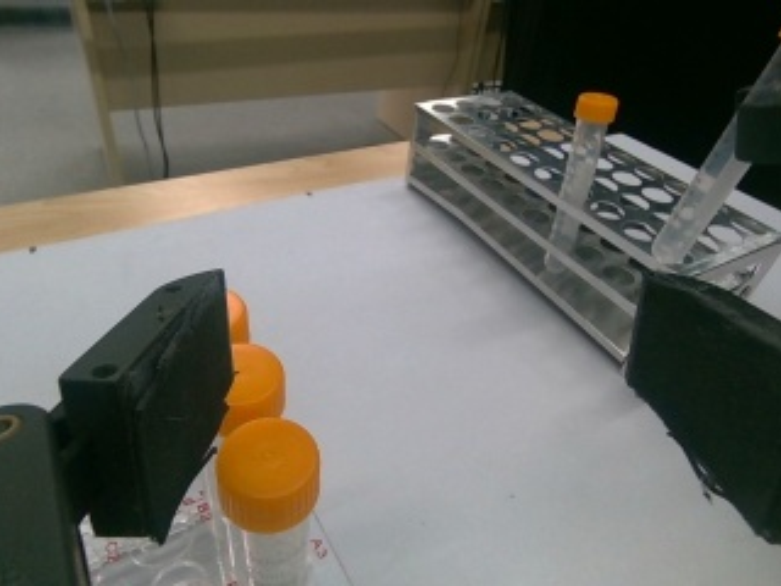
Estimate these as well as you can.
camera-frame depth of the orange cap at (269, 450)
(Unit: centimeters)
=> 10.7 centimetres
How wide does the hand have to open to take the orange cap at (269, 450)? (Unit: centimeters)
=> 2.0 centimetres
